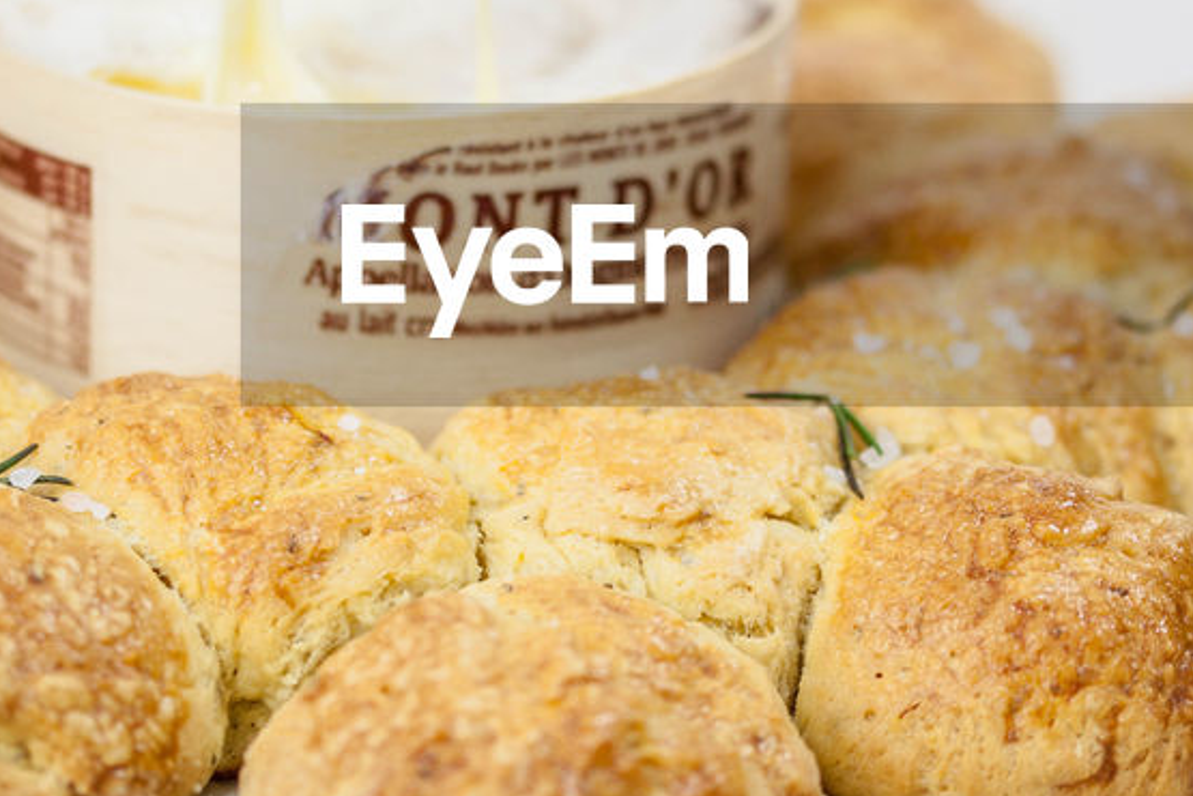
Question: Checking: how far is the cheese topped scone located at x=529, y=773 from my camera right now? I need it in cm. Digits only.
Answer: 55.7

